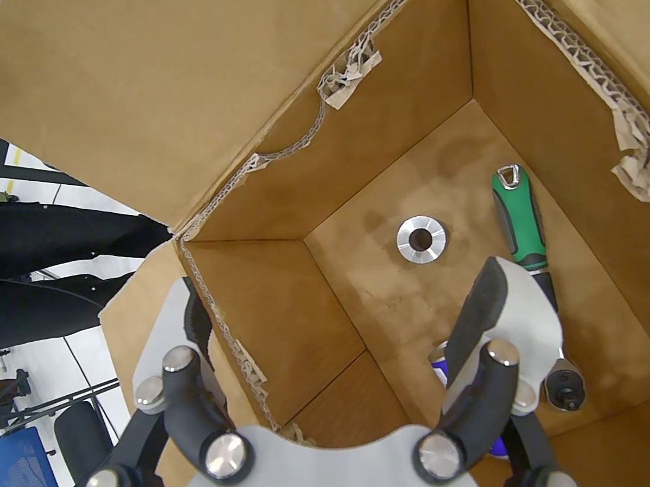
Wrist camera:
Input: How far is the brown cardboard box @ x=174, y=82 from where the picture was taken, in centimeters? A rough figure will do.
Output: The depth is 13 cm.
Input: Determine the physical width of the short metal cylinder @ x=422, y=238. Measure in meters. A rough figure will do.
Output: I'd say 0.04 m.
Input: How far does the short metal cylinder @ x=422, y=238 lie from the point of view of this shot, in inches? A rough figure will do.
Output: It's roughly 9 in from the lens.
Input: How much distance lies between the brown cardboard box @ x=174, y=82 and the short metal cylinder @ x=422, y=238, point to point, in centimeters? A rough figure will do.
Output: About 19 cm.
